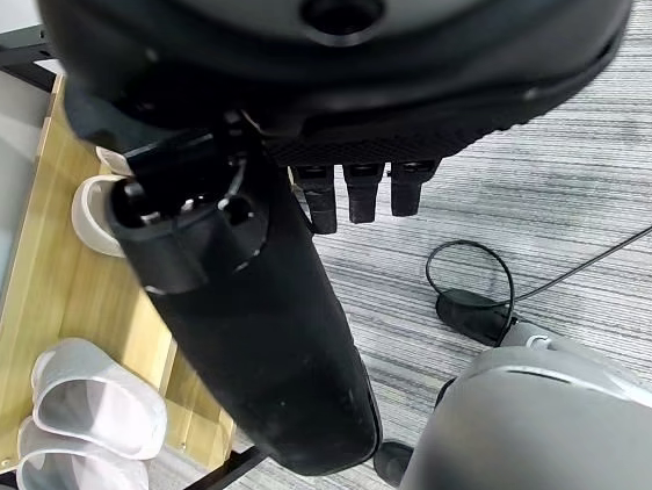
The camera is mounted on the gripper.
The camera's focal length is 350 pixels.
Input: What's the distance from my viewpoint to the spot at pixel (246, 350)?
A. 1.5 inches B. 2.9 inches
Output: B.
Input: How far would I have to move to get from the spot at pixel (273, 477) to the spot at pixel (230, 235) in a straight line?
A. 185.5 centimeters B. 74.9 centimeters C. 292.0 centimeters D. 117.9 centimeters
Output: B.
